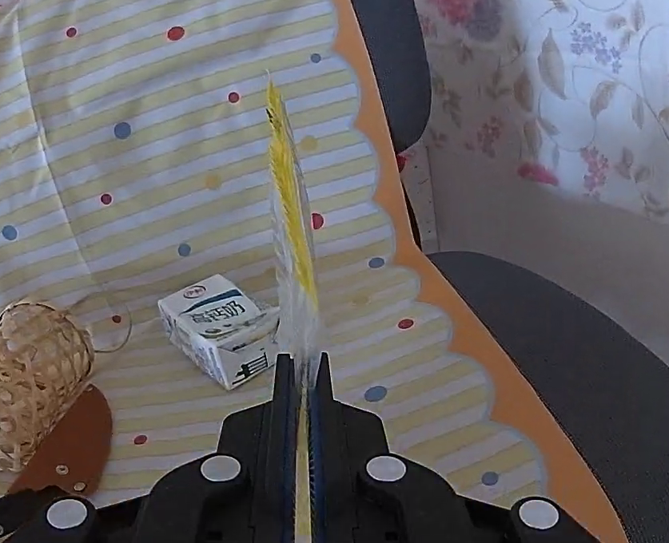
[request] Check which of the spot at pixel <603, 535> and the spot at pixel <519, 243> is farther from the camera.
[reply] The spot at pixel <519, 243> lies farther out.
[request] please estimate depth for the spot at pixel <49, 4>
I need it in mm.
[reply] About 345 millimetres.
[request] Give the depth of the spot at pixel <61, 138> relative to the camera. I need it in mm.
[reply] 362 millimetres, roughly.
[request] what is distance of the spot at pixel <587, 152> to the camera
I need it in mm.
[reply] Somewhere near 544 millimetres.
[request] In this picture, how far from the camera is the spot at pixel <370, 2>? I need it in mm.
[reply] Roughly 397 millimetres from the viewpoint.
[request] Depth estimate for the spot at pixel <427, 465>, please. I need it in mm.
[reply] Around 253 millimetres.
